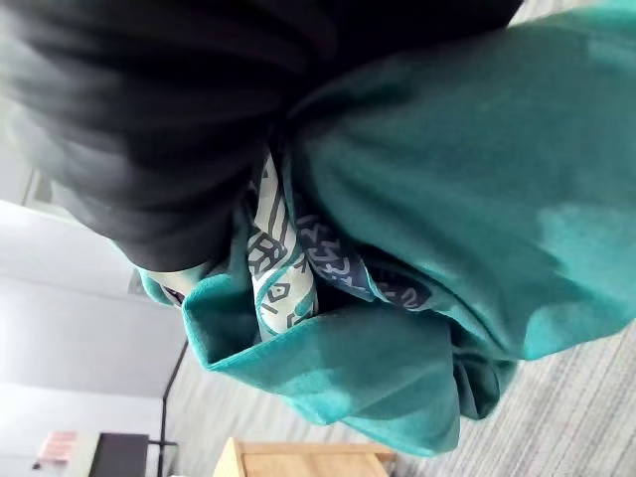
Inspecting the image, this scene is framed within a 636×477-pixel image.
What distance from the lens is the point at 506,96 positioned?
0.060m

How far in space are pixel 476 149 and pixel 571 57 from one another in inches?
0.96

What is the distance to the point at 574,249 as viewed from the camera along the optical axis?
8.1cm

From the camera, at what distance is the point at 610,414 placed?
47.3 centimetres

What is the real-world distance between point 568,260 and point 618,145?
0.032 metres

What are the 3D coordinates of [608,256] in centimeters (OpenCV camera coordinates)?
(8.1, 0.2, 8.0)

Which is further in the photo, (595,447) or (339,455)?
(339,455)

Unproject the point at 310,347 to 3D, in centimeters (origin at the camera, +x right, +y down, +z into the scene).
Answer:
(0.0, 2.4, 7.6)

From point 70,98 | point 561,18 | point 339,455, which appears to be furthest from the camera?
point 339,455

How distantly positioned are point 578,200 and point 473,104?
0.038 meters

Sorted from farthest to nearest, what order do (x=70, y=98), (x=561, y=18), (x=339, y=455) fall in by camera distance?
1. (x=339, y=455)
2. (x=561, y=18)
3. (x=70, y=98)

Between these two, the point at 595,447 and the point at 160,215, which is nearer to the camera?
the point at 160,215

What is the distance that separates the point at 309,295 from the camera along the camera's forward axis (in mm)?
76

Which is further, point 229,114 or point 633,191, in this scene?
point 633,191

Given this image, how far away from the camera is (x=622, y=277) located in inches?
3.26

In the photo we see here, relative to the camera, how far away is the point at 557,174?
77mm

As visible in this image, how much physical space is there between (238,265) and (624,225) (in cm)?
10.0

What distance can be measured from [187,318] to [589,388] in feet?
2.303

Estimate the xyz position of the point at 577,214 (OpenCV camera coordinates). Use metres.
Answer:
(0.069, -0.009, 0.077)

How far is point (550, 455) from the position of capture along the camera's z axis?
52.7 cm

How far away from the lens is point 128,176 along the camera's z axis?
4.7 cm

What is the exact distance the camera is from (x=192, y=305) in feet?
0.241
